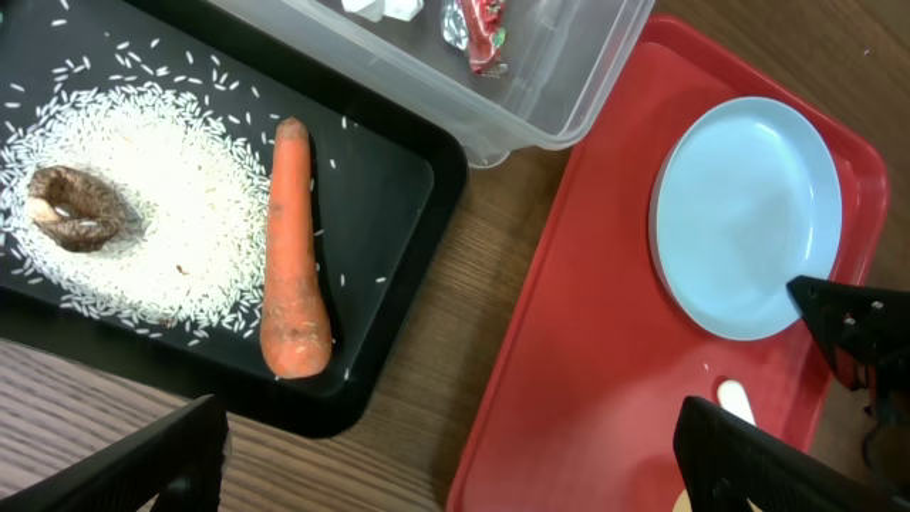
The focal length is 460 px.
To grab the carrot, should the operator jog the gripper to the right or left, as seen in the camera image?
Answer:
left
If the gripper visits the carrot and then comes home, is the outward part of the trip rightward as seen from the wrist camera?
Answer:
no
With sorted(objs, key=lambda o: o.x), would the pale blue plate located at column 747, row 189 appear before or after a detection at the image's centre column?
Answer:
after
